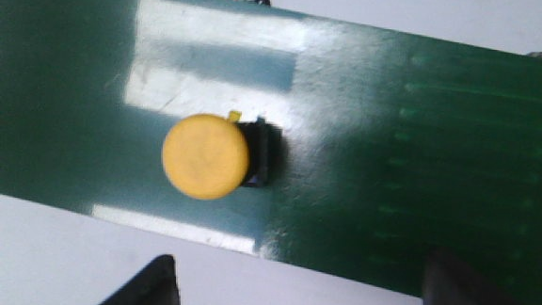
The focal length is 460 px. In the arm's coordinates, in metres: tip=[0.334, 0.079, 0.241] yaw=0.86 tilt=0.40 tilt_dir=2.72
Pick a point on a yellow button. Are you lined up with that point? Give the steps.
Yellow button: pixel (205, 150)
Spot straight below the gripper: (339, 221)
Offset right in the image: about -0.036 m
Offset up in the image: about 0.037 m
Image right, in the arm's axes = (cos(yaw), sin(yaw)) = (cos(0.86), sin(0.86)) = (0.652, 0.758)
Image up, in the arm's axes = (-sin(yaw), cos(yaw)) = (-0.758, 0.652)
Move = offset right * image right + offset up * image up = -0.036 * (0.652, 0.758) + 0.037 * (-0.758, 0.652) = (-0.052, -0.003) m
New position = tip + move = (0.334, 0.079) + (-0.052, -0.003) = (0.282, 0.076) m
Length of the move = sqrt((-0.052)^2 + (-0.003)^2) = 0.052 m
Lined up (within 0.02 m)? 0.052 >= 0.02, so no
